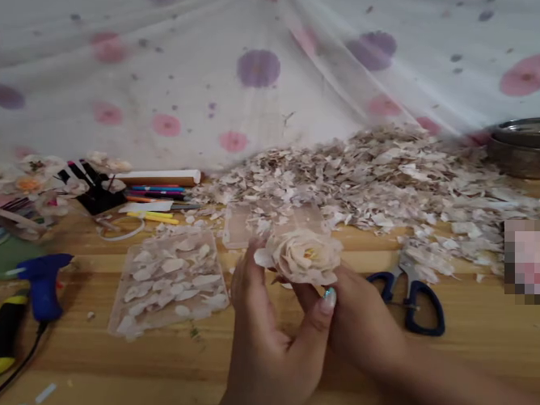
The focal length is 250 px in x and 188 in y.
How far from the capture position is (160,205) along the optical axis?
58.4cm

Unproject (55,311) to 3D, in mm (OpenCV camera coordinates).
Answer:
(-299, 200, 354)

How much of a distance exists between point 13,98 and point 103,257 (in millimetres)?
584

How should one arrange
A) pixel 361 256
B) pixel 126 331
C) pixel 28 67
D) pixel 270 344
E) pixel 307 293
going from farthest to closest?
pixel 28 67 → pixel 361 256 → pixel 126 331 → pixel 307 293 → pixel 270 344

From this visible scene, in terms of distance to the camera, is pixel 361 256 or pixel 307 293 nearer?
pixel 307 293

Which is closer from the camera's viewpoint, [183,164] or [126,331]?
[126,331]

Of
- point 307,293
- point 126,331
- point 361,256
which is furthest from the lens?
point 361,256

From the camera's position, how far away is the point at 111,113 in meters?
0.58

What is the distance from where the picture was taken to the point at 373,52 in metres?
0.47

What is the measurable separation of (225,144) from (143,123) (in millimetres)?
219

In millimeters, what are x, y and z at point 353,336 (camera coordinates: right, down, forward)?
(59, 125, 199)

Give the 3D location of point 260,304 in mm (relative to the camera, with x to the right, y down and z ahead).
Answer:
(-7, 92, 186)

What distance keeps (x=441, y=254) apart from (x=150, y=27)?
725mm

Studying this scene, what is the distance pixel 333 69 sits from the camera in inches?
19.35

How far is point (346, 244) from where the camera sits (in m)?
0.43

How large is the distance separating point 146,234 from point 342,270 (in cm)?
42.4

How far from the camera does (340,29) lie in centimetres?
43.6

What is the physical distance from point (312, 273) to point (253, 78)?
53.8 cm

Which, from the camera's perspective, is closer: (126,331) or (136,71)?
(126,331)

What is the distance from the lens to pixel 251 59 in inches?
18.99

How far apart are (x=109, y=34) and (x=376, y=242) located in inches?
28.31

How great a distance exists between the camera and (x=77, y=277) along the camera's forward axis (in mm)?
429

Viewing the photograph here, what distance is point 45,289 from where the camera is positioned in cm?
35.4
